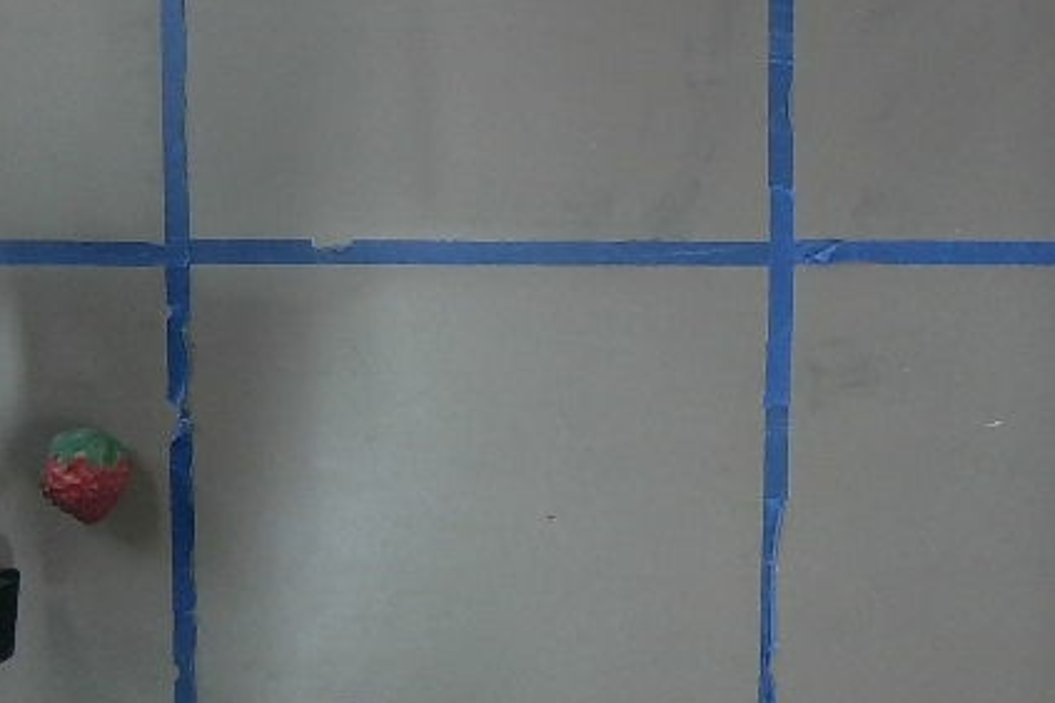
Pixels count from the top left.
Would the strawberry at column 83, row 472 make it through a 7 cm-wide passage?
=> yes
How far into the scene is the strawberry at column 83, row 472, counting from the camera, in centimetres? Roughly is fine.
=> 44 cm.
